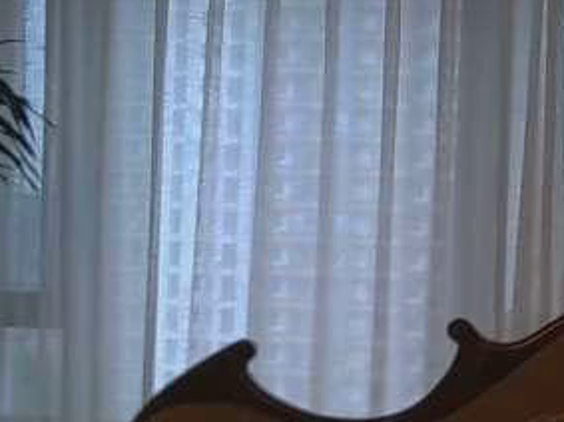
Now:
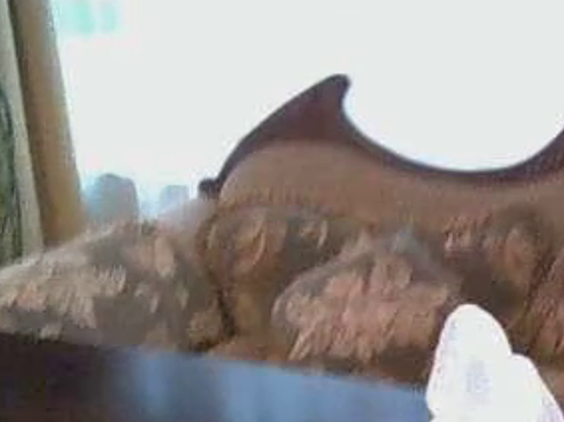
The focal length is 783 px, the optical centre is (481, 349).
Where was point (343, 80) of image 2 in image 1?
[248, 345]
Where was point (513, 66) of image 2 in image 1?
[397, 342]
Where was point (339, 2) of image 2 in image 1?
[247, 292]
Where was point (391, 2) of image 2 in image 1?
[292, 292]
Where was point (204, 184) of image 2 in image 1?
out of view
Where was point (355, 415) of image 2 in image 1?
out of view
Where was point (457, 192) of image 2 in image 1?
out of view
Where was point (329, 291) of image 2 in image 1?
out of view
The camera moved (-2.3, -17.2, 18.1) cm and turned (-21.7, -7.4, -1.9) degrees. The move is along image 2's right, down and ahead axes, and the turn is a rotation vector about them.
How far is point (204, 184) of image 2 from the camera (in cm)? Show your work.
In image 1: out of view, so can't triangulate
Estimated depth ~ 182.7 cm
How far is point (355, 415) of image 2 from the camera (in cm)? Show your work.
In image 1: out of view, so can't triangulate
Estimated depth ~ 49.2 cm
